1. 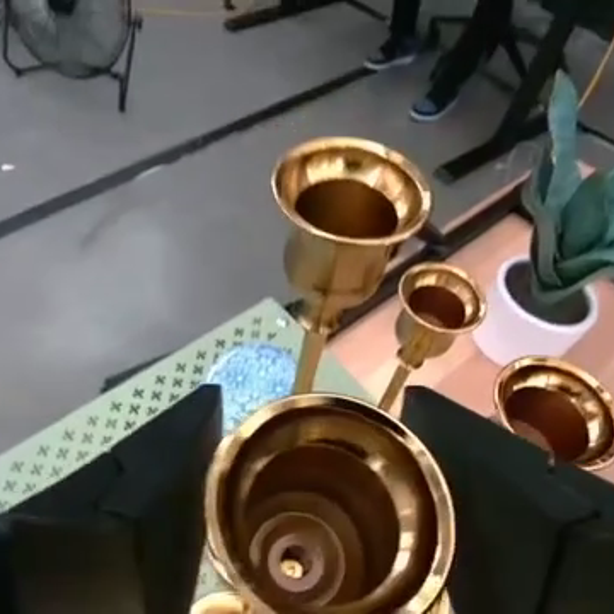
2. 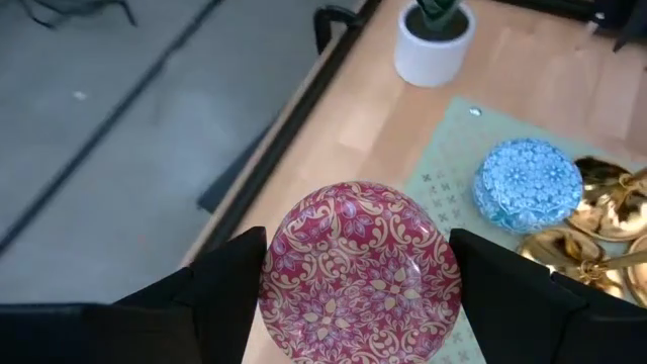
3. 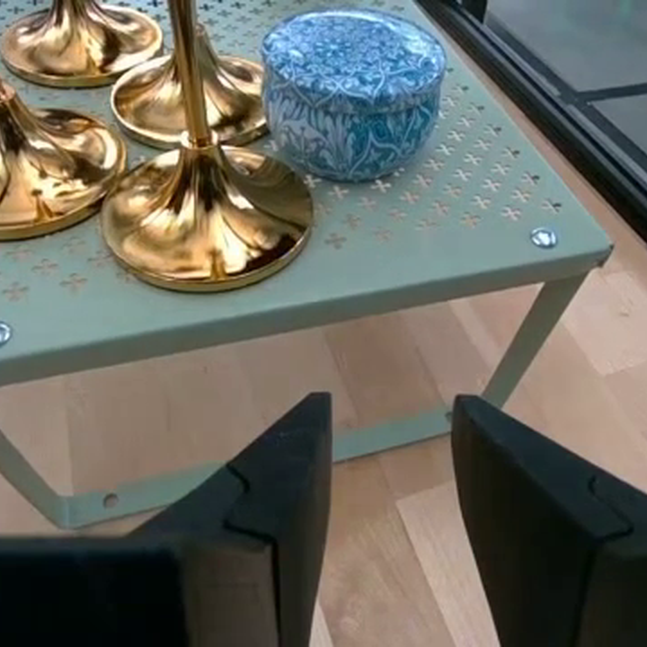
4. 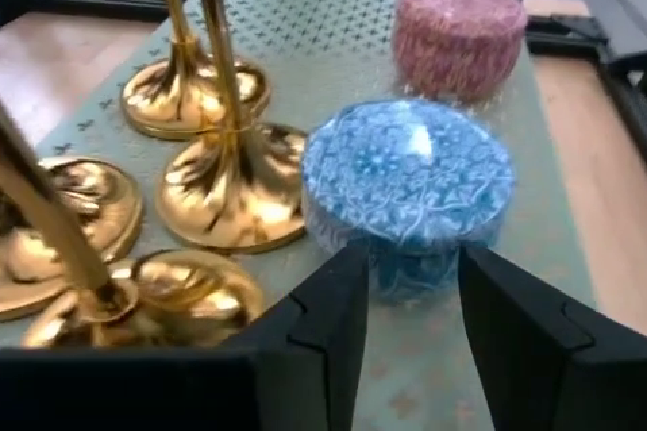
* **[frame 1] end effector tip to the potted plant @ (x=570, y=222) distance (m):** 0.438
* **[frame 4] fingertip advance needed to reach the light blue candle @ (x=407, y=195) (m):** 0.016
